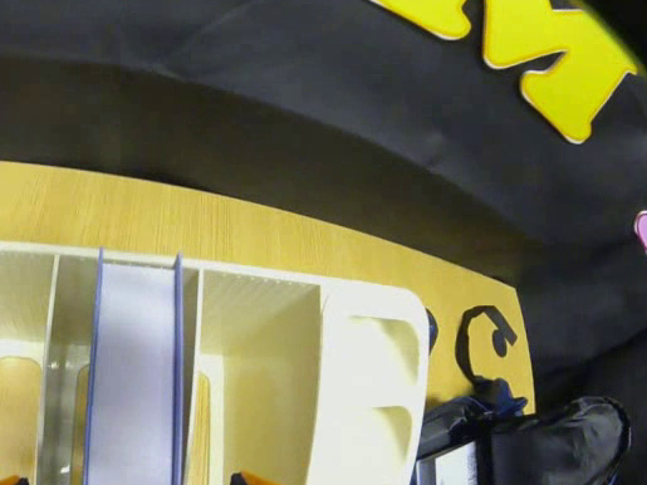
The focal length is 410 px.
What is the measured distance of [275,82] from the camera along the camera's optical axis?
1.156ft

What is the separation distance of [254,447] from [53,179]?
410 millimetres

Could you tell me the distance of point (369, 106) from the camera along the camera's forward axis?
392mm

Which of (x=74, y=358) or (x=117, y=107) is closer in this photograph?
(x=74, y=358)

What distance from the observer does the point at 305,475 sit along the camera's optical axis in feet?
0.723

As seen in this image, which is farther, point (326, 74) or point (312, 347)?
point (326, 74)

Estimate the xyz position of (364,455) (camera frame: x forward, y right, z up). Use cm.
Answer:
(24.7, 4.4, -16.1)

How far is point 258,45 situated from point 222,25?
0.037 metres

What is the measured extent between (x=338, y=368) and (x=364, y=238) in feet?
1.245

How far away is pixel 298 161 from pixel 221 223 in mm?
132

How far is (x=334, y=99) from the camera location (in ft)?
1.249

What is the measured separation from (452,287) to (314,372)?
0.497 m

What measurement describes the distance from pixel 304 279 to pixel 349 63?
0.785ft

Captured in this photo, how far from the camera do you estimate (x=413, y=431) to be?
0.908 ft

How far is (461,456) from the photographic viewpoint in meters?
0.454

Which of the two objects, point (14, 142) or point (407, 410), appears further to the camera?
point (14, 142)

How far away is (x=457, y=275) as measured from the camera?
0.714 metres

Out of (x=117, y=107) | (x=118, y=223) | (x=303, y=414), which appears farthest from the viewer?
(x=118, y=223)

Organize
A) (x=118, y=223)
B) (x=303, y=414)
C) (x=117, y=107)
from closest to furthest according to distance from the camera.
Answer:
(x=303, y=414), (x=117, y=107), (x=118, y=223)

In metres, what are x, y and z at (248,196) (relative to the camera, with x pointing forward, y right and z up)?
(0.516, -0.095, 0.068)

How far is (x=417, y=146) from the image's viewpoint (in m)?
0.447

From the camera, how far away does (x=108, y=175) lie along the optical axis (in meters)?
0.439

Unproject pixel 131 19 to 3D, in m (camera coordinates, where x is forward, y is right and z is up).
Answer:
(0.258, -0.123, 0.220)
